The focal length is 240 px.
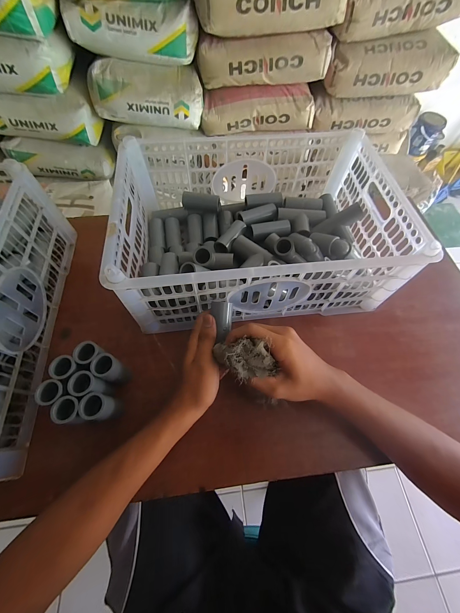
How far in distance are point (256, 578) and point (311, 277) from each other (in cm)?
44.0

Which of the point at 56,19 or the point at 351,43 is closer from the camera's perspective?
the point at 56,19

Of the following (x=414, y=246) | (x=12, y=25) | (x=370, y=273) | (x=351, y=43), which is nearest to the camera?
(x=414, y=246)

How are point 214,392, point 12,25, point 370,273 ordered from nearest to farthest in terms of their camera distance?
point 214,392, point 370,273, point 12,25

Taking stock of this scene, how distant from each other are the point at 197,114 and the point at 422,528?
1.625 meters

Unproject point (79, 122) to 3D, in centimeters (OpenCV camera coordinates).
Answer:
(-48.8, -59.7, 77.8)

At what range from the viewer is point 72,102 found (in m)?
0.755

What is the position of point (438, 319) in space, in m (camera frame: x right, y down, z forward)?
(0.360, 0.023, 0.413)

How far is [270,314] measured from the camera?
0.399 m

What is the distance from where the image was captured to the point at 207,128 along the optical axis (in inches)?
34.09

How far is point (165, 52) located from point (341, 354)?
964 mm

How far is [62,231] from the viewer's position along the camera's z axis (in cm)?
43.4

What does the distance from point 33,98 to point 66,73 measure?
12.4cm

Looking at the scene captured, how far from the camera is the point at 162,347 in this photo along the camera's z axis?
376mm

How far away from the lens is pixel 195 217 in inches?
18.33

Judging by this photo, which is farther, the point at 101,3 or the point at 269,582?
the point at 101,3

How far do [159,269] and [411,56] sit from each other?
1114mm

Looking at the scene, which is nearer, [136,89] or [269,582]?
[269,582]

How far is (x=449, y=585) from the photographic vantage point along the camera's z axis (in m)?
0.758

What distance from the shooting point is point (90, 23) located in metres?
0.641

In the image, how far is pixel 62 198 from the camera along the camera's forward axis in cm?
79.6

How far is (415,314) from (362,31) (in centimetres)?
92.6

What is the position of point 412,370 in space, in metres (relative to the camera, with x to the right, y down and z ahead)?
(0.283, 0.099, 0.371)
